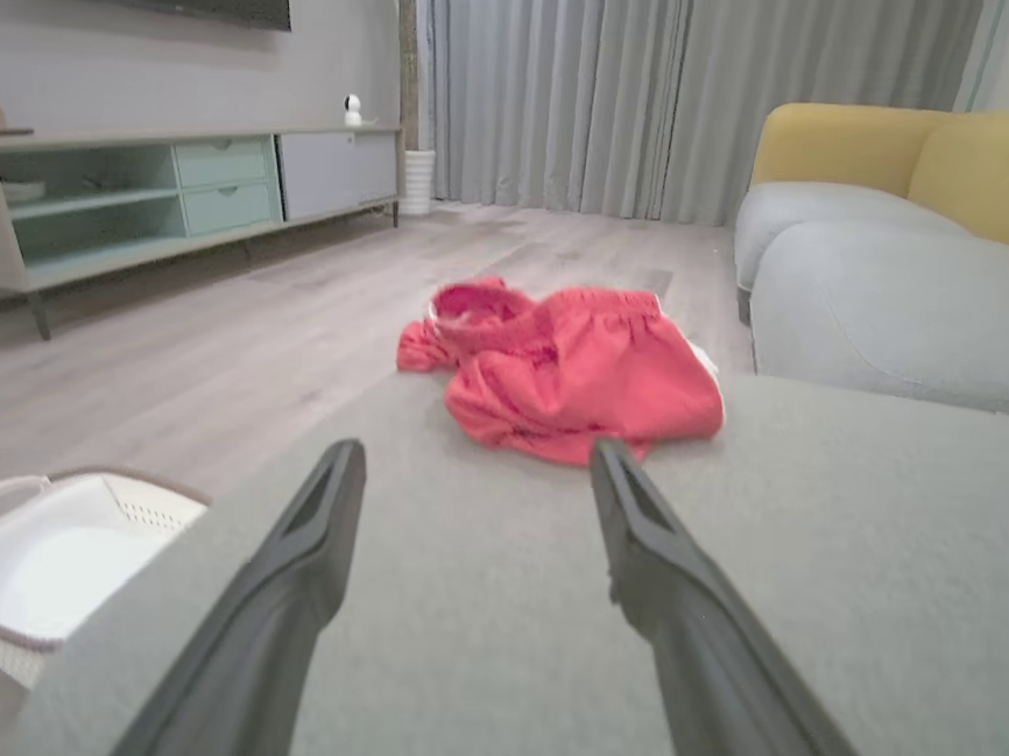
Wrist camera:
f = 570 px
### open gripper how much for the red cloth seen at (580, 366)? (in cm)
About 11.3 cm

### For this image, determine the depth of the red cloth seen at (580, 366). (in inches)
About 13.8 in

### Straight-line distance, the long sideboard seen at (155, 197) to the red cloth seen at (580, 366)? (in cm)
About 196.4 cm

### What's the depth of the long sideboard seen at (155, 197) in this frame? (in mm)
About 1825 mm

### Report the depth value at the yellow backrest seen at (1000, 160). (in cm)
About 159.1 cm

